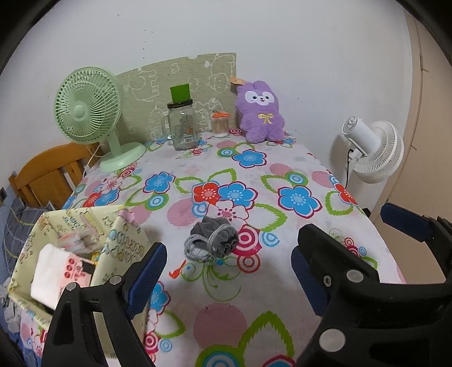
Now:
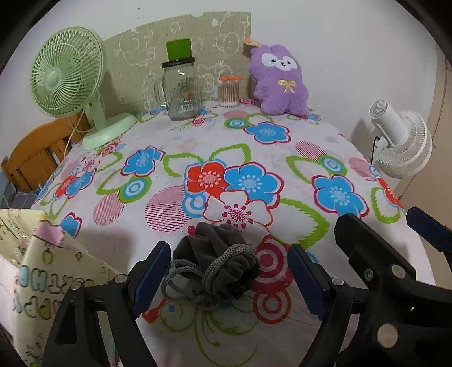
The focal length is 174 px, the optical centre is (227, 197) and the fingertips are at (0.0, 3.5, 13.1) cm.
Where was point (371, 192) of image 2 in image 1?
[327, 195]
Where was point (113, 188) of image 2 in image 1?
[139, 201]
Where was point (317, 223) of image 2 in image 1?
[278, 216]
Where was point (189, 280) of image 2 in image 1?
[199, 250]
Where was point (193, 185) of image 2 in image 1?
[197, 197]
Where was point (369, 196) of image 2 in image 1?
[324, 198]
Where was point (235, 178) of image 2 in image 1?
[225, 192]
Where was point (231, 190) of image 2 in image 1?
[222, 200]
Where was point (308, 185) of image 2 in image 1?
[275, 194]
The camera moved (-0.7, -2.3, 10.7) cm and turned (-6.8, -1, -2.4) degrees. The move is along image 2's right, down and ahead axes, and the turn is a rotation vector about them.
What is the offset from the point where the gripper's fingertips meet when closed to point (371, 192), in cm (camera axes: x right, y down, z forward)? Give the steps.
In image 1: (327, 195)
Lens distortion: too large to triangulate
Depth by eye ≈ 18.3 cm
Right of the camera ≈ 20.3 cm
Down from the camera ≈ -0.7 cm
From the fingertips = (right, down, depth) − fingertips = (20.3, -0.7, 18.3) − (0.0, 3.5, 13.1) = (20.3, -4.2, 5.2) cm
Would closing now pinch that exact spot? no
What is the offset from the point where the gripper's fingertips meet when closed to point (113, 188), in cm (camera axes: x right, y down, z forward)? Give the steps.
In image 1: (139, 201)
Lens distortion: too large to triangulate
Depth by eye ≈ 21.1 cm
Right of the camera ≈ -16.4 cm
Down from the camera ≈ -1.3 cm
From the fingertips = (right, down, depth) − fingertips = (-16.4, -1.3, 21.1) − (0.0, 3.5, 13.1) = (-16.4, -4.8, 8.0) cm
Would closing now pinch that exact spot? no
